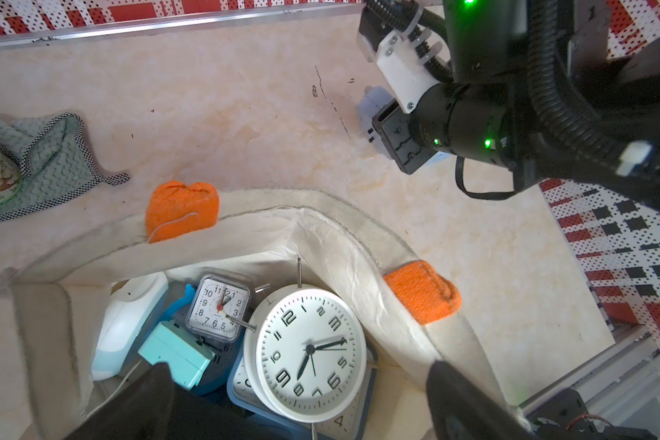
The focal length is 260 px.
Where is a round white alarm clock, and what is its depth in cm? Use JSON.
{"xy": [304, 352], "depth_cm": 24.1}
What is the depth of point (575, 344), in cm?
44.5
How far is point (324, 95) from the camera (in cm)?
47.0
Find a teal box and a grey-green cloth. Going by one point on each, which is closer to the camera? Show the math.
Teal box: pixel (170, 345), depth ≈ 25.4 cm
Grey-green cloth: pixel (45, 144), depth ≈ 34.9 cm
Compare the depths: 25.4 < 34.9
Answer: teal box
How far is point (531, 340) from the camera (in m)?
0.43
